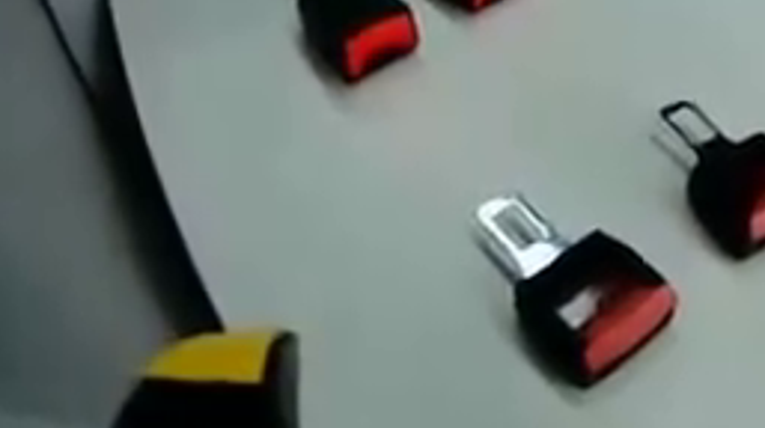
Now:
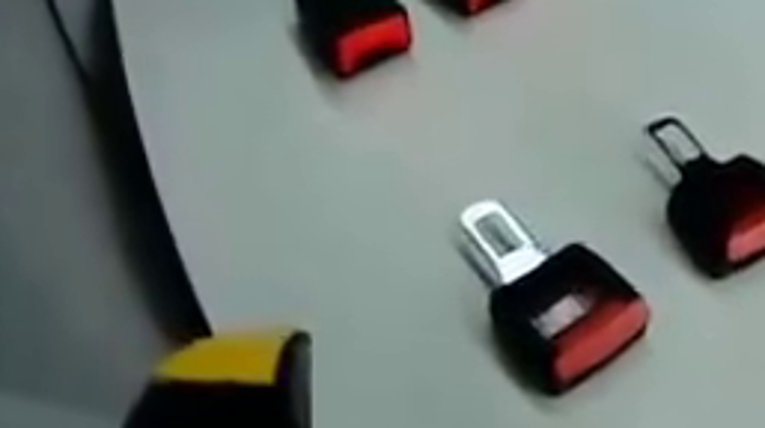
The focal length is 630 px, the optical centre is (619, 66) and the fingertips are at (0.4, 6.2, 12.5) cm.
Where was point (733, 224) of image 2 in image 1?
[754, 203]
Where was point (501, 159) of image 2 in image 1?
[513, 151]
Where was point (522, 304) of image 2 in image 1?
[546, 296]
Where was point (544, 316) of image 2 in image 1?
[569, 307]
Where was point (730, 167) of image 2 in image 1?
[747, 146]
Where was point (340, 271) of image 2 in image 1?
[357, 275]
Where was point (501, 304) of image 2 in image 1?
[525, 297]
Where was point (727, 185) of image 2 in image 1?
[745, 164]
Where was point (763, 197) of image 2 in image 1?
out of view
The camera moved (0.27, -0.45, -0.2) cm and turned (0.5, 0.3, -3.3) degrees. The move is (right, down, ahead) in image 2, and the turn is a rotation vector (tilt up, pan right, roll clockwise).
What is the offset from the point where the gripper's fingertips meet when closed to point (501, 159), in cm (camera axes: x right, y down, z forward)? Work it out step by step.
In image 1: (513, 151)
Lens distortion: small
Without the rotation = (513, 151) rotated by (-0.5, -0.3, 3.3) degrees = (505, 150)
Shift in y = 150 - 159 = -9 px, too small to triangulate
Depth ≈ 29.8 cm
Right of the camera ≈ -5.7 cm
Down from the camera ≈ 4.5 cm
From the fingertips = (right, down, depth) - fingertips = (-5.7, 4.5, 29.8) - (0.4, 6.2, 12.5) = (-6.1, -1.7, 17.3) cm
Would the fingertips close on that exact spot? no
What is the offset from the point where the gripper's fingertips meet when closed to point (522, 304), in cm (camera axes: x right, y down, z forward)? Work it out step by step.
In image 1: (546, 296)
Lens distortion: small
Without the rotation = (546, 296) rotated by (-0.5, -0.3, 3.3) degrees = (529, 298)
Shift in x = 529 - 522 = 7 px, too small to triangulate
Depth ≈ 22.0 cm
Right of the camera ≈ -3.6 cm
Down from the camera ≈ 8.8 cm
From the fingertips = (right, down, depth) - fingertips = (-3.6, 8.8, 22.0) - (0.4, 6.2, 12.5) = (-4.0, 2.6, 9.5) cm
Would the fingertips close on that exact spot? no
